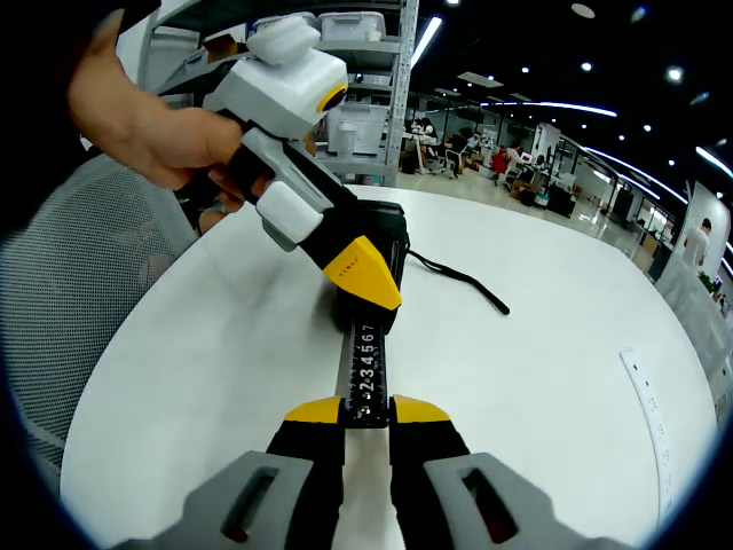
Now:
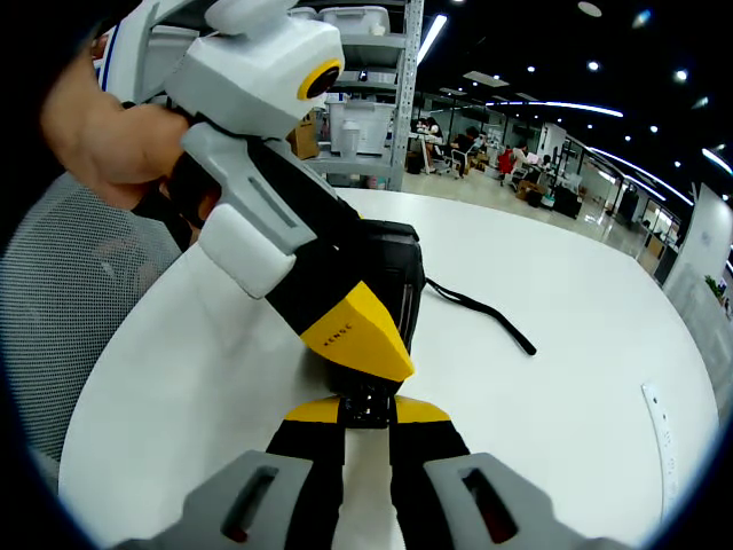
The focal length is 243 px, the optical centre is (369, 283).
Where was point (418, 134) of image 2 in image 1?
[413, 135]
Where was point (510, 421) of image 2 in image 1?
[487, 363]
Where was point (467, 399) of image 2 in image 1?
[449, 343]
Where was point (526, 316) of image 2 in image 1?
[502, 287]
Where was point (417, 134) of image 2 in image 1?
[412, 135]
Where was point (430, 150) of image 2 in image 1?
[423, 151]
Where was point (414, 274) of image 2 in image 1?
[399, 234]
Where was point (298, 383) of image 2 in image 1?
[308, 329]
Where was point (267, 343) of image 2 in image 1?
[282, 302]
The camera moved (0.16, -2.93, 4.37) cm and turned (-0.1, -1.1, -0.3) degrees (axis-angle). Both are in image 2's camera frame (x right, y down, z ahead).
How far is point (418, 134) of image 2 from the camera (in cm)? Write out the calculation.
In image 1: (413, 135)
Lens distortion: too large to triangulate
Depth by eye ≈ 365.5 cm
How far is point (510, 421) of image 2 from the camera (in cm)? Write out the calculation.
In image 1: (487, 363)
Lens distortion: too large to triangulate
Depth by eye ≈ 12.5 cm
